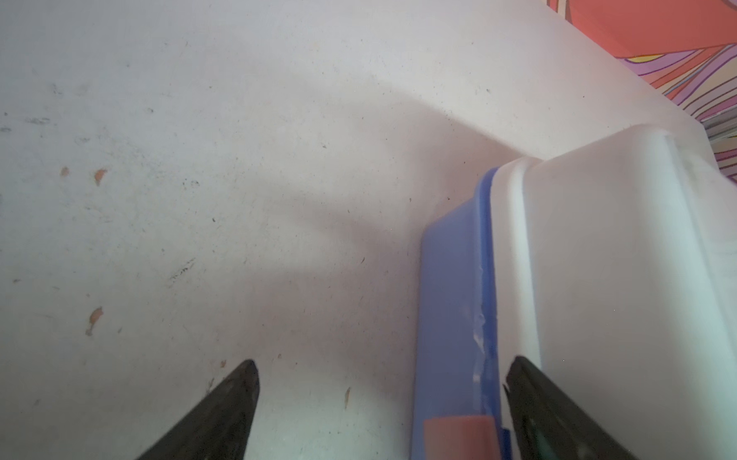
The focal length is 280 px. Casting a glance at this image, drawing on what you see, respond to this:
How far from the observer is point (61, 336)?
0.12 m

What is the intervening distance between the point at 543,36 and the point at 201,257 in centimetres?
46.1

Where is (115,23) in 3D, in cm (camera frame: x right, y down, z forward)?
(-14.5, -11.1, 16.2)

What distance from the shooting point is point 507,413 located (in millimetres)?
100

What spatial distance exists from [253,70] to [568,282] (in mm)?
210

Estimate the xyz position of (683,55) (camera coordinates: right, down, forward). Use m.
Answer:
(0.547, -0.284, 0.442)

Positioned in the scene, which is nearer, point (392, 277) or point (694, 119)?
point (392, 277)

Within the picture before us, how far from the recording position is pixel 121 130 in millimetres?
150

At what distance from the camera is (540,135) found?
29.1cm

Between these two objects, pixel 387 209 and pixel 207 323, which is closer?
pixel 207 323

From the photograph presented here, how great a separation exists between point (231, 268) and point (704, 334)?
0.18 metres

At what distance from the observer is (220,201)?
15.9 centimetres

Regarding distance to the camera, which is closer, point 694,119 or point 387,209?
point 387,209

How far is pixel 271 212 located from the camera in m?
0.17

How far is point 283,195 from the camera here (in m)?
0.17

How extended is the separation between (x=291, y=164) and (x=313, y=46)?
9.7 centimetres

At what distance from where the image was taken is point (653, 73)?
0.48 metres

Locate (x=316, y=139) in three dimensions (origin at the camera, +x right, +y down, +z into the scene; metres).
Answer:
(-0.035, -0.058, 0.190)

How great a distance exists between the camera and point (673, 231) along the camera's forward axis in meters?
0.08

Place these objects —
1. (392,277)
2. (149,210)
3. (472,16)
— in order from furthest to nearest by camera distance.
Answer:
(472,16) → (392,277) → (149,210)

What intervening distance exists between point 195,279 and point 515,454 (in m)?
0.15

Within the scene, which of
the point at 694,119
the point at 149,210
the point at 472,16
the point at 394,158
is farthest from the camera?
the point at 694,119

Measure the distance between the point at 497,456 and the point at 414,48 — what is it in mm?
278
